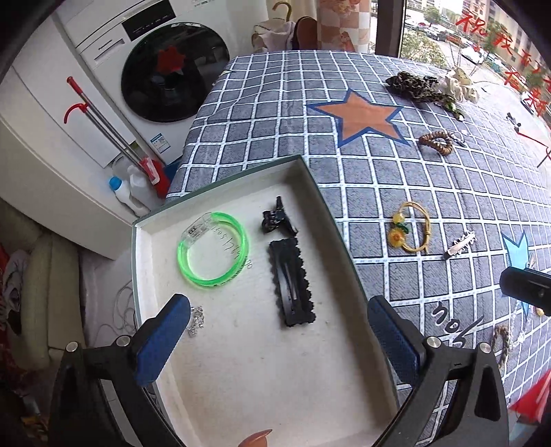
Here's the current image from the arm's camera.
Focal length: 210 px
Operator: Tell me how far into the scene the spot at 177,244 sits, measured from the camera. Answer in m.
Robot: Close to 0.228 m.
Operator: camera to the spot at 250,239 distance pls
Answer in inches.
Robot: 8.4 in or so.
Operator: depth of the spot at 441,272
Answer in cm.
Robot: 17.4 cm or so.
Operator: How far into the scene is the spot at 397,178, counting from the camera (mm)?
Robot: 220 mm.
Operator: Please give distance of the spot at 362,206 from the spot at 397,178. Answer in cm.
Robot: About 6.5 cm.
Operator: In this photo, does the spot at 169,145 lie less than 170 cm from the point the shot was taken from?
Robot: yes
